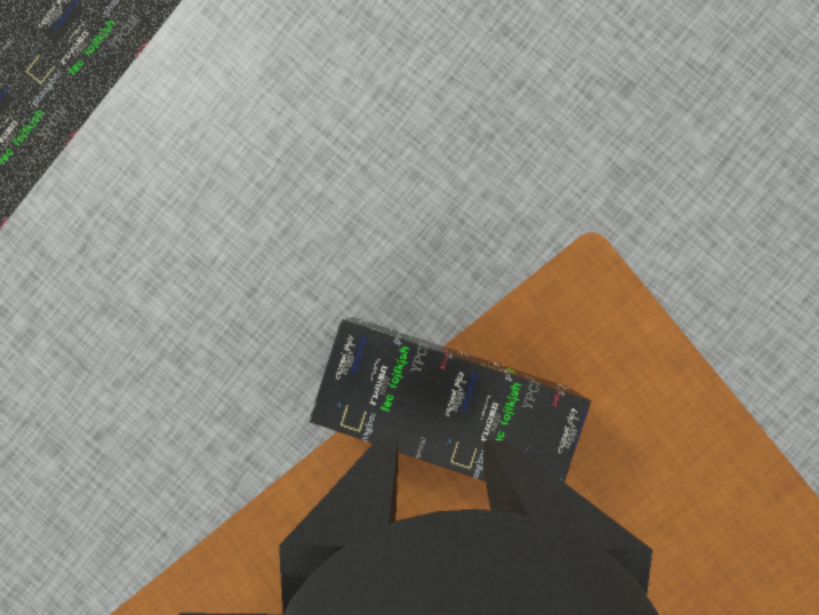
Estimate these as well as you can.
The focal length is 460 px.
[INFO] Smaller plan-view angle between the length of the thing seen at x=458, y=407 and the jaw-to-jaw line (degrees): 17°
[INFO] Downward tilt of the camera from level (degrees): 88°
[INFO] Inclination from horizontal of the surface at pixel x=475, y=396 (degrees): 0°
